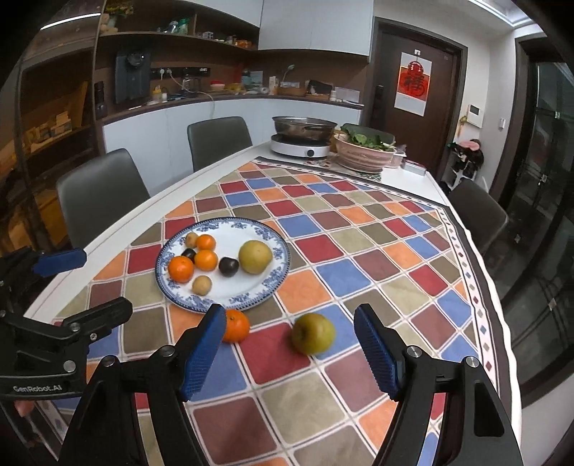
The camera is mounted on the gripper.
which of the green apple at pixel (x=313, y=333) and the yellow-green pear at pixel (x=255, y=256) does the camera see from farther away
That would be the yellow-green pear.
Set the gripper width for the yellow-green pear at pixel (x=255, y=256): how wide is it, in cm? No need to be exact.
About 5 cm.
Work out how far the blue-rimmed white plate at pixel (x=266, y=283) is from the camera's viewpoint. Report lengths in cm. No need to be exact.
Roughly 30 cm from the viewpoint.
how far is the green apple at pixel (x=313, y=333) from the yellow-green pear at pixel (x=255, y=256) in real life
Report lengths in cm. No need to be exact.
Close to 13 cm.
